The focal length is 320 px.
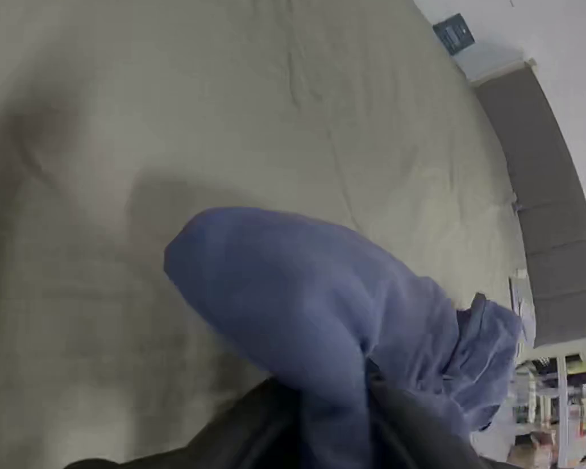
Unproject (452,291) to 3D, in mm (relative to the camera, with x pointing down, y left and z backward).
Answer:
(73, -198, -367)

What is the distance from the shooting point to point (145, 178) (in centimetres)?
12.8

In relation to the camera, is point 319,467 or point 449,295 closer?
point 319,467

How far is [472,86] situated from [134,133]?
151.0 cm

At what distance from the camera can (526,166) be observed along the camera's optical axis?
0.958 metres

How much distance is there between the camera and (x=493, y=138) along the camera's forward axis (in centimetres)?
99.5

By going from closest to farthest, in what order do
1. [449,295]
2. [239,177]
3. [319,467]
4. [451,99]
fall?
[319,467] < [239,177] < [449,295] < [451,99]

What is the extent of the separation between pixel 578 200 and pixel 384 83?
38.95 inches

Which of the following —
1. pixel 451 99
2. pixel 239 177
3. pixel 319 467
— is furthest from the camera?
pixel 451 99

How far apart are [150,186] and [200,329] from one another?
64 mm

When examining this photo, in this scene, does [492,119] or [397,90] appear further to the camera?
[492,119]

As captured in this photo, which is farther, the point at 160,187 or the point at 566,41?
the point at 566,41

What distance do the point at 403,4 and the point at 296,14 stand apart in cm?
60.8

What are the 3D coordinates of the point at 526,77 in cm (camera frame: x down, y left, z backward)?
(-67.8, -97.7, -101.9)

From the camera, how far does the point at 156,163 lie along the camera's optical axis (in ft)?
0.436

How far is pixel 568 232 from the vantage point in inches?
32.28

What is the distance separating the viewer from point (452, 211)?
435 mm

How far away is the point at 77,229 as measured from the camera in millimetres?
104

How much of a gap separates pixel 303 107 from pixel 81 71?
5.88 inches

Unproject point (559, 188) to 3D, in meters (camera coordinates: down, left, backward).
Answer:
(-0.160, -0.931, -0.864)

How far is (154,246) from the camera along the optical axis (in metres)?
0.126

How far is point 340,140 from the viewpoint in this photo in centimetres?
24.6

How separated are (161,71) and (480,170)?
77.2cm
